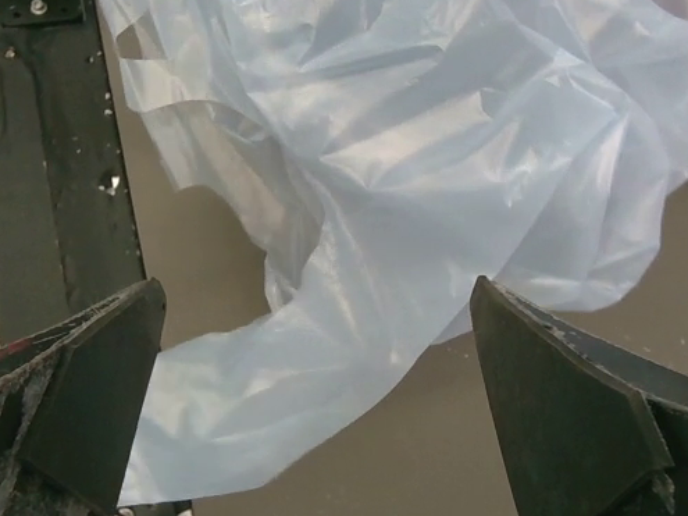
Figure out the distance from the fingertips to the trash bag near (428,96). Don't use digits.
Ten centimetres
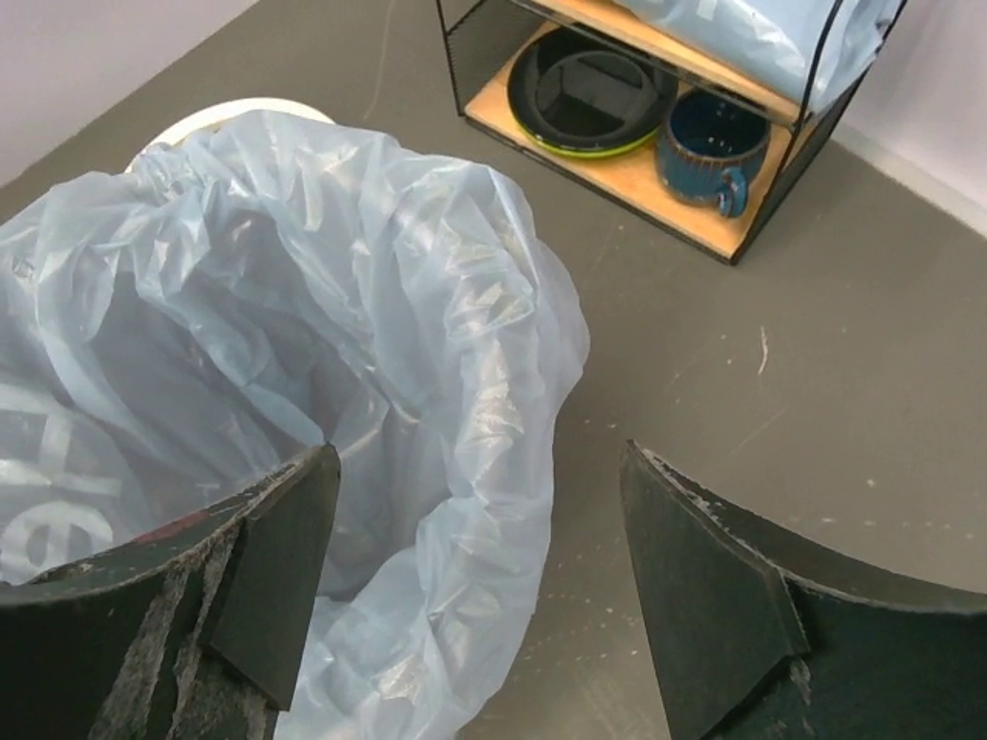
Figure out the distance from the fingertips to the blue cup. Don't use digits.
Forty-two centimetres
